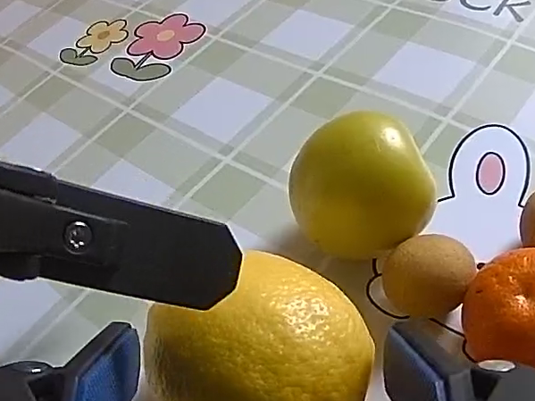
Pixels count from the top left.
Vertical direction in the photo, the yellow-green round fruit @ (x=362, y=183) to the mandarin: down.
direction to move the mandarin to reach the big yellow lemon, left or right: left
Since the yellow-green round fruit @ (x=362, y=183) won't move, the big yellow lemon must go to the right in the image to meet it.
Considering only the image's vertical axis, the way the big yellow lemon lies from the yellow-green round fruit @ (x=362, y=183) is down.
